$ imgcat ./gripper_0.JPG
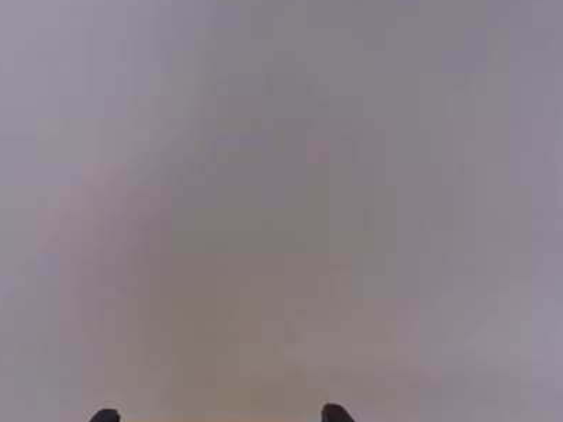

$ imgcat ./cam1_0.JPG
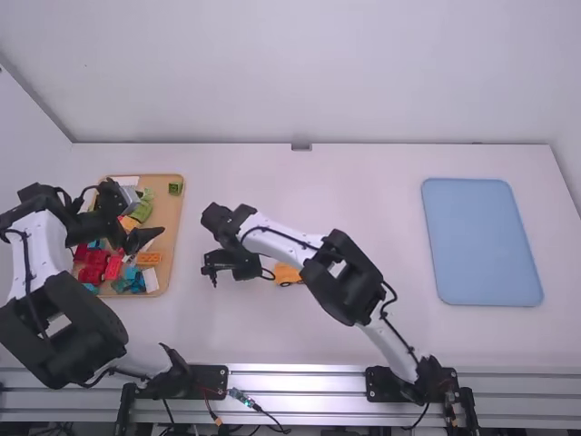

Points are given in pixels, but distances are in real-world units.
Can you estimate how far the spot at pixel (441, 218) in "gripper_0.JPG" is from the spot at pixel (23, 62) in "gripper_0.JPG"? Best guess: 3.6 inches.
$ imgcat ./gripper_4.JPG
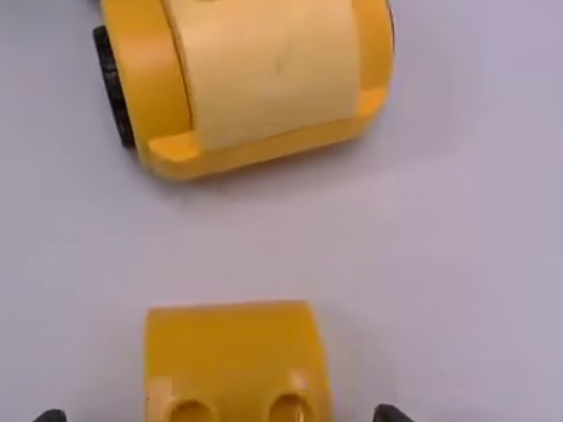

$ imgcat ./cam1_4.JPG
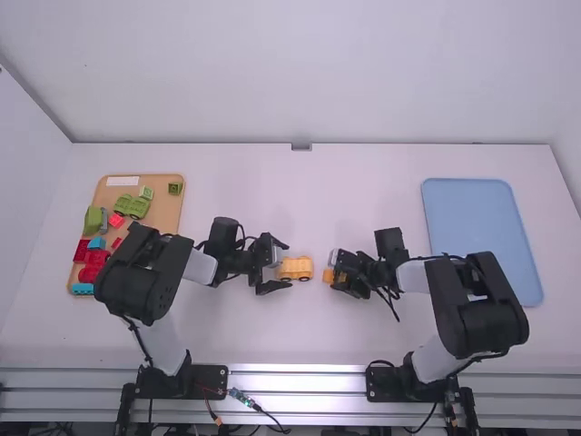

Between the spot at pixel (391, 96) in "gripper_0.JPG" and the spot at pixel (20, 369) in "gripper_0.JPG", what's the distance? Roughly 4.0 inches in a straight line.
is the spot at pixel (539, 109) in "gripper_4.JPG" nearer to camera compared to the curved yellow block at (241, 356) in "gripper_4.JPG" no
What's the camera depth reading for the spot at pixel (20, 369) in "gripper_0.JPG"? Depth: 4.8 inches.
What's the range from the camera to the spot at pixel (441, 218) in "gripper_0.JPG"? The camera is 4.8 inches from the spot at pixel (441, 218) in "gripper_0.JPG".
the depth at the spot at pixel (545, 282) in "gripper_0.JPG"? Roughly 5.0 inches.
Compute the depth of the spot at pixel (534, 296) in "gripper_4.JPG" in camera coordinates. About 5.0 inches.
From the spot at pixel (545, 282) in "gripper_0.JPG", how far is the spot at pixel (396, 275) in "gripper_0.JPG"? It comes to 1.3 inches.
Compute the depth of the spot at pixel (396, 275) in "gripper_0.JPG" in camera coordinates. Roughly 4.9 inches from the viewpoint.
